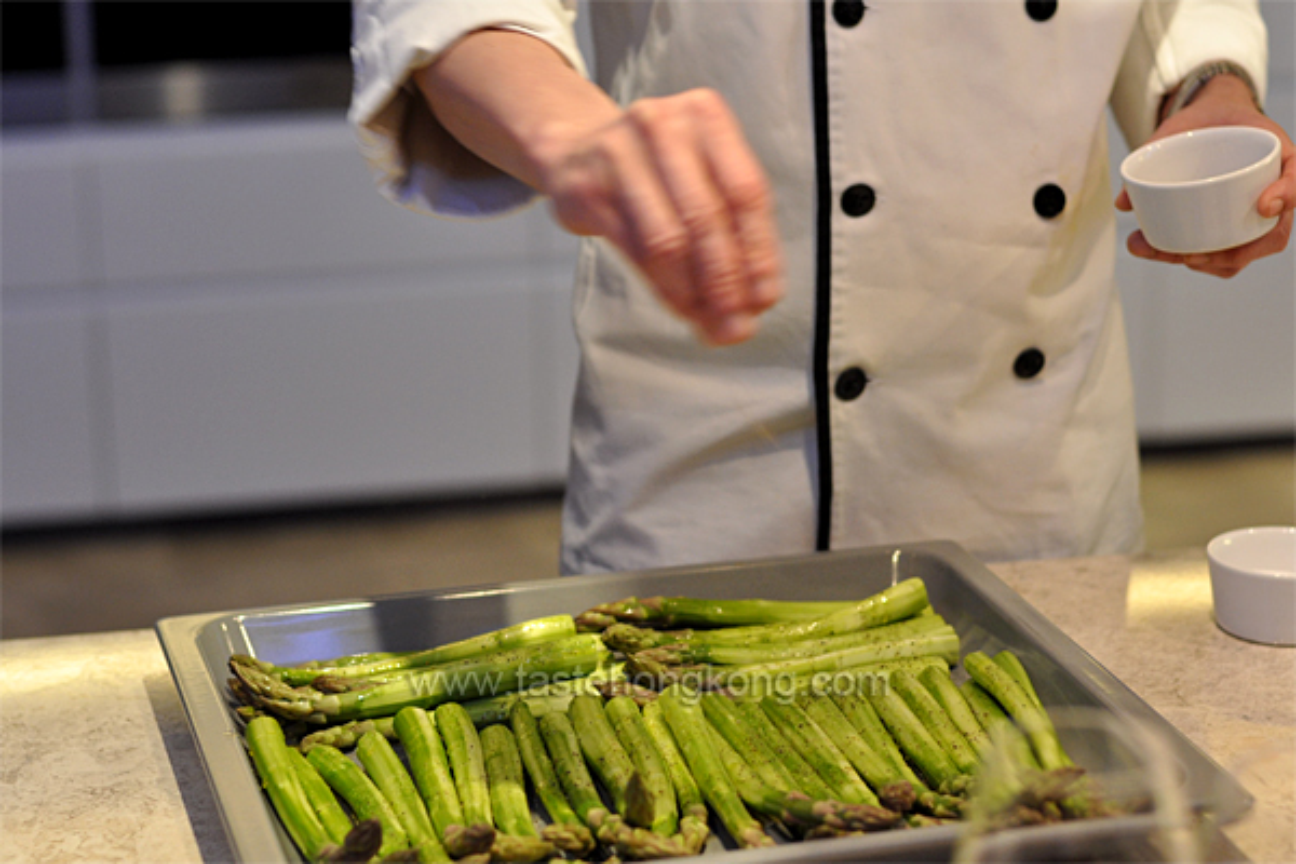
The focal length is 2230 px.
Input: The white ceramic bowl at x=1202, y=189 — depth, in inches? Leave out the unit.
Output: 47.5
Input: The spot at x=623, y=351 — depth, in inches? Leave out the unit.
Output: 57.7
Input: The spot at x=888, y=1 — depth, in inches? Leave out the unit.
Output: 54.9
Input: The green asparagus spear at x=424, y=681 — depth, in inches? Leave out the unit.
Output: 45.2
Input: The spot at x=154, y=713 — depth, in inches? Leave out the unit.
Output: 46.7
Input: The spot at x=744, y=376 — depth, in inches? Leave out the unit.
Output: 56.6
